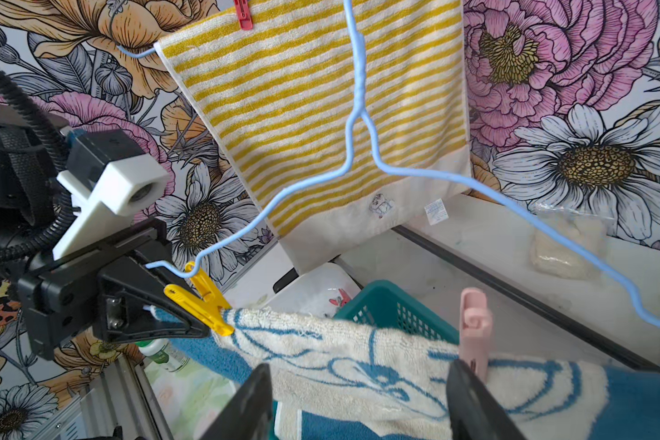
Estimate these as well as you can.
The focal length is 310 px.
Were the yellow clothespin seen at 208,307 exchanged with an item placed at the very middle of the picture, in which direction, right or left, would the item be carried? left
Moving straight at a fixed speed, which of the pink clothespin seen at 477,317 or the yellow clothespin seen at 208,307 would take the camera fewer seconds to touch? the pink clothespin
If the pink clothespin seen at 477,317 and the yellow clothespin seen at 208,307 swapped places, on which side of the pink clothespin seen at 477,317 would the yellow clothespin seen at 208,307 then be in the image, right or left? right
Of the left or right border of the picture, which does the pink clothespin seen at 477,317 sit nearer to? right
